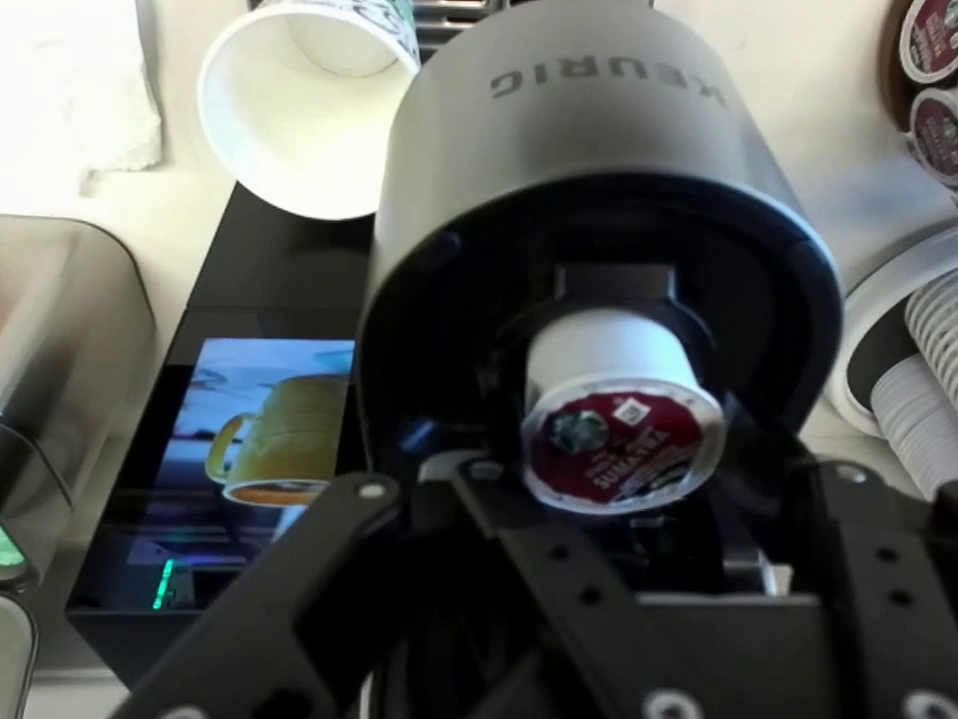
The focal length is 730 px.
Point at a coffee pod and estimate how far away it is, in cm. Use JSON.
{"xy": [625, 417], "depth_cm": 14.7}
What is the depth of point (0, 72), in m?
0.411
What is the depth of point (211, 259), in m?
0.303
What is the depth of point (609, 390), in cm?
14.2
